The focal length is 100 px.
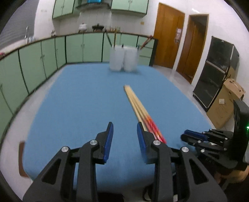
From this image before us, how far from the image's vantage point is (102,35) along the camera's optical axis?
1.628 metres

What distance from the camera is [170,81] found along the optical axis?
475mm

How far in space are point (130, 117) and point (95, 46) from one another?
209.8 centimetres

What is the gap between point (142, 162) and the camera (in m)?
0.152

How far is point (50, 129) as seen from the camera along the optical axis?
0.170 metres

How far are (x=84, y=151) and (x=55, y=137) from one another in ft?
0.522

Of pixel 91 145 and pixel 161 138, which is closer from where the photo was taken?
pixel 91 145

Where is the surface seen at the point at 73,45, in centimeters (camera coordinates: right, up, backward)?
(-119.2, 130.5, -167.8)

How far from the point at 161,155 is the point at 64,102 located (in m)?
0.283

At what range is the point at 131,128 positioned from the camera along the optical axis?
0.700 ft

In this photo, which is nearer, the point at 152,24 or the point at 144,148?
the point at 144,148

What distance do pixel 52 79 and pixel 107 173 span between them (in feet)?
6.067

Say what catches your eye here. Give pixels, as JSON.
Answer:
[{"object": "dark cabinet", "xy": [216, 69]}, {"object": "cardboard box", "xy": [225, 102]}]

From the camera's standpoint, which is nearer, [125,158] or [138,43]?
[125,158]

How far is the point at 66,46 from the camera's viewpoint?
5.432ft

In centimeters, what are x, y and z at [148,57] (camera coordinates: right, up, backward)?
(53.3, 103.1, -200.2)

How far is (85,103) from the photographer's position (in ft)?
0.843

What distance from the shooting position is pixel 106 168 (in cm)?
13.6
